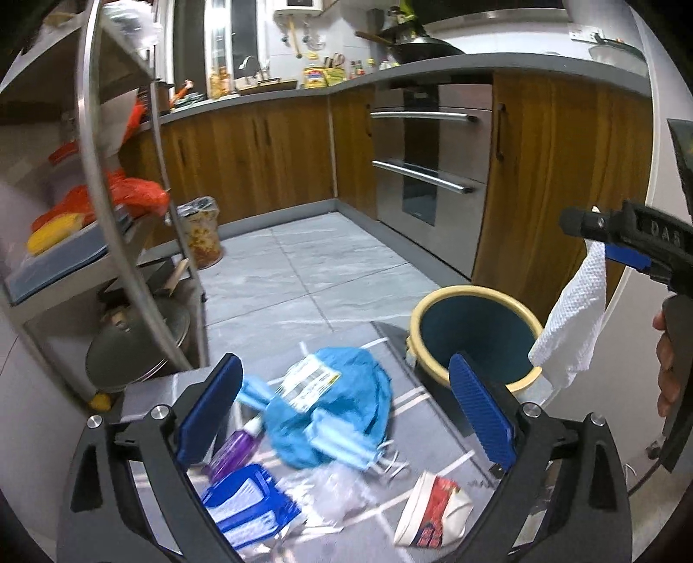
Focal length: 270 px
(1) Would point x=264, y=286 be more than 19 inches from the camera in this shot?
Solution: Yes
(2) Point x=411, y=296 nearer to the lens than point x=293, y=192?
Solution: Yes
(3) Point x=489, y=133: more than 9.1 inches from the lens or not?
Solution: Yes
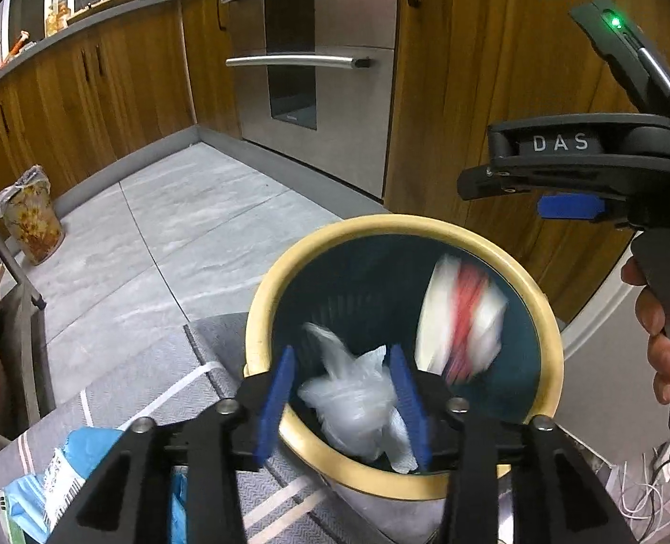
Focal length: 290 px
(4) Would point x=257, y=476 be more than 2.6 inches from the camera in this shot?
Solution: Yes
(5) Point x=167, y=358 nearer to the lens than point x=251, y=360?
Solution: No
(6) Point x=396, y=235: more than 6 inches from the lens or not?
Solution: Yes
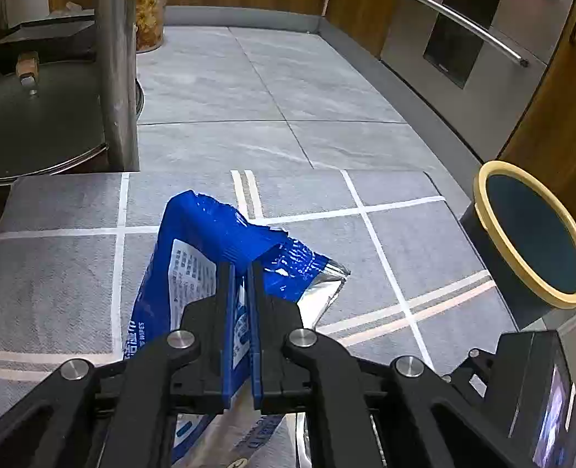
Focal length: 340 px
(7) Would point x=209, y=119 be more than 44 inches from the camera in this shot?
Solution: No
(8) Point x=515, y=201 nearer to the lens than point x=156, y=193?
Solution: No
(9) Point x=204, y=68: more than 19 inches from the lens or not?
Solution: Yes
